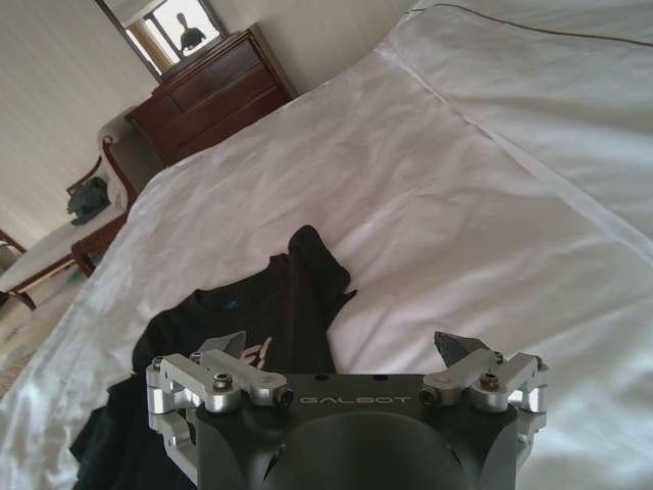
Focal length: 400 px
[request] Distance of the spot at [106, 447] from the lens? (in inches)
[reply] 20.6 in
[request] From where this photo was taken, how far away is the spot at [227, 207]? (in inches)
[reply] 39.6 in
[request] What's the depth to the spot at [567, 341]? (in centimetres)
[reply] 31.9 cm
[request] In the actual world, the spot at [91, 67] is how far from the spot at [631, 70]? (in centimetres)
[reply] 380.3 cm
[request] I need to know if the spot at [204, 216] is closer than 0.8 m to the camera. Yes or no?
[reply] No
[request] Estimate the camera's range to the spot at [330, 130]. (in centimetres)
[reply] 102.9 cm
